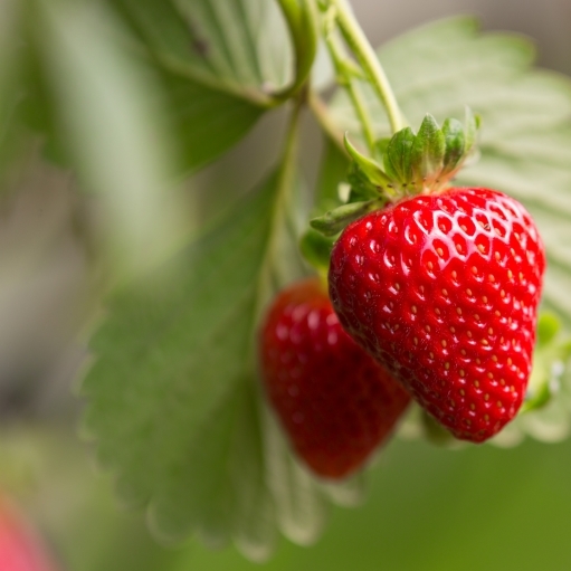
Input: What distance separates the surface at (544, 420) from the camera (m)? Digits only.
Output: 0.258
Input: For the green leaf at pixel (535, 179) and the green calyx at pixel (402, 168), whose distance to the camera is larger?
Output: green leaf
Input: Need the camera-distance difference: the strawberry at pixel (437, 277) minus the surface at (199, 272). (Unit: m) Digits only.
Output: -0.043
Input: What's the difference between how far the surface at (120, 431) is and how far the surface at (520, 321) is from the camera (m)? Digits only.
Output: 0.039
